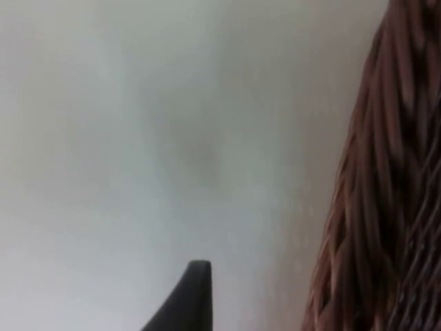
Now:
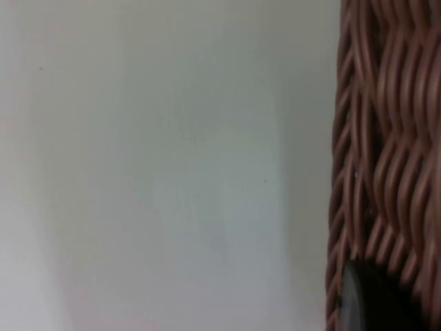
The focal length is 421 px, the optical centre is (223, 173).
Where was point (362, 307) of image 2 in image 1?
on the gripper
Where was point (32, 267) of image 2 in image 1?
out of view
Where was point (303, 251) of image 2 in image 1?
out of view
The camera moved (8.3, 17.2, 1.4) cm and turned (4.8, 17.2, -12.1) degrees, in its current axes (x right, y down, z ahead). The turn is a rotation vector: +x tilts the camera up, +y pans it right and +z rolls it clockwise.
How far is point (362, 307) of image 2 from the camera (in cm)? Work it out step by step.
In image 1: it moves with the camera, so can't triangulate
Depth ~ 11.2 cm
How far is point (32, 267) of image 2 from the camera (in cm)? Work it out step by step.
In image 1: out of view, so can't triangulate
Depth ~ 20.4 cm
